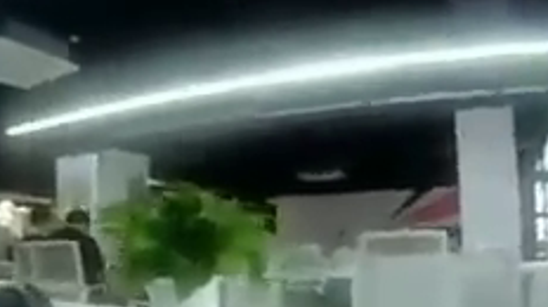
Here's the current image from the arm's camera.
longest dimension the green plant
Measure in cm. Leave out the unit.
28.4
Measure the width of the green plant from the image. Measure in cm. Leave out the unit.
19.5
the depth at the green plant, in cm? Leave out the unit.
89.3
